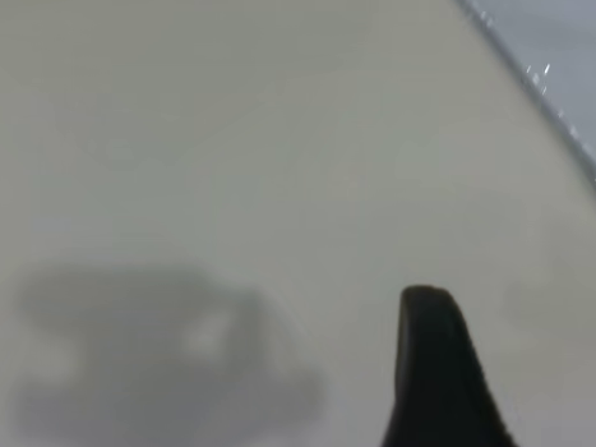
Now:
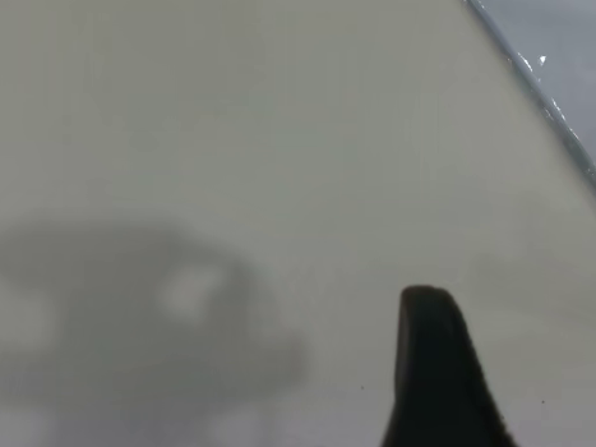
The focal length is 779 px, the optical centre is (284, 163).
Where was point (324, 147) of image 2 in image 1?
[336, 157]
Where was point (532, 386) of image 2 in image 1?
[546, 388]
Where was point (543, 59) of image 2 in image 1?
[547, 68]
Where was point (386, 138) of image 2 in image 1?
[396, 148]
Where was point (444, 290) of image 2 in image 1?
on the gripper
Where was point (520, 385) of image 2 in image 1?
[533, 387]
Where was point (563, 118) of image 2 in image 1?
[569, 126]
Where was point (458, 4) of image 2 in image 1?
[464, 18]
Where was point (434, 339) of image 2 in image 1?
on the gripper
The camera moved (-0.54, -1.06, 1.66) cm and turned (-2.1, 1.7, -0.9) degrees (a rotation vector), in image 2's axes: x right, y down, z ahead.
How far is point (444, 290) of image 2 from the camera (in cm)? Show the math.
In image 1: it moves with the camera, so can't triangulate
Estimated depth ≈ 45.0 cm
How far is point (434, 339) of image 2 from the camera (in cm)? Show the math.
In image 1: it moves with the camera, so can't triangulate
Estimated depth ≈ 10.5 cm
